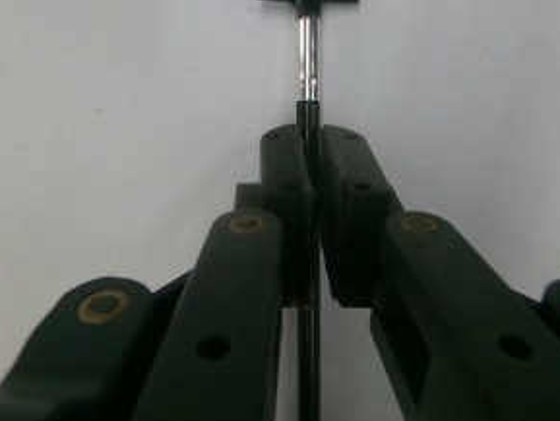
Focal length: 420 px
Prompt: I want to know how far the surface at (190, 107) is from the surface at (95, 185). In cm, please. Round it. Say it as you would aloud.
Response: Three centimetres.

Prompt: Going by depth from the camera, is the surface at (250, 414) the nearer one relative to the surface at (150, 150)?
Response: Yes.

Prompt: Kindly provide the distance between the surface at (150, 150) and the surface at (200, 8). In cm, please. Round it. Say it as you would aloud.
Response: Four centimetres.

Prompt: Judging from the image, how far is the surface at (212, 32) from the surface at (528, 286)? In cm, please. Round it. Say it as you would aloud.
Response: Eleven centimetres.

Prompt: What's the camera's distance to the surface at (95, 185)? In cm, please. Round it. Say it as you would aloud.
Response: Eleven centimetres.

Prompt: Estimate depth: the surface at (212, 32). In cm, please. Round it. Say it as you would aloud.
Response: Eleven centimetres.

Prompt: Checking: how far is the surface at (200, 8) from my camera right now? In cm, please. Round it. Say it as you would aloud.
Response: Eleven centimetres.

